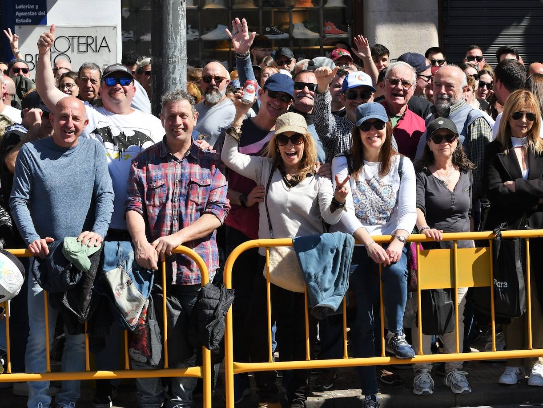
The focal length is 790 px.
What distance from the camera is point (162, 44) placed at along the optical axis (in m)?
6.36

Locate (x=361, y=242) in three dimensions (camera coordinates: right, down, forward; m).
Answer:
(0.63, 0.27, 5.54)

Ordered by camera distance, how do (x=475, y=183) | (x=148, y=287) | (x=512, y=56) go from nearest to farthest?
(x=148, y=287)
(x=475, y=183)
(x=512, y=56)

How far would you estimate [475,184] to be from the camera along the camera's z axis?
645cm

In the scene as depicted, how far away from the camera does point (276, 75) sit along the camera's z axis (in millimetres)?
6117

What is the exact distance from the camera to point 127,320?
5249mm

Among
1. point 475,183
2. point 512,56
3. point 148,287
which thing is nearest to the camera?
point 148,287

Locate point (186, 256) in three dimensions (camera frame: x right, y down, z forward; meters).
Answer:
(-0.58, 0.36, 5.47)

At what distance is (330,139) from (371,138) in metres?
0.64

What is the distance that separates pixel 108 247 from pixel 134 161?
0.68 meters

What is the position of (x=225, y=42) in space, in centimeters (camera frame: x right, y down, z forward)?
(-75, -261, 1282)

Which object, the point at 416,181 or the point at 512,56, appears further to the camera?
the point at 512,56

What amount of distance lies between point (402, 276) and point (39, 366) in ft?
8.48

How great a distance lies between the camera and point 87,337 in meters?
5.41

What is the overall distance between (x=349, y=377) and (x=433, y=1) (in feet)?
26.1

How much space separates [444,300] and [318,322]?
93 cm

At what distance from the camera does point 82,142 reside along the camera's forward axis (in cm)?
562

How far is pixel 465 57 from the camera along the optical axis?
1235cm

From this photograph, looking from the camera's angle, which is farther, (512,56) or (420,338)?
(512,56)

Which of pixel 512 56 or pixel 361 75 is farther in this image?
pixel 512 56

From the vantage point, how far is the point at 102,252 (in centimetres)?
534

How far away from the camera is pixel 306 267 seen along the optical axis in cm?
537

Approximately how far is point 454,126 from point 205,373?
8.48ft
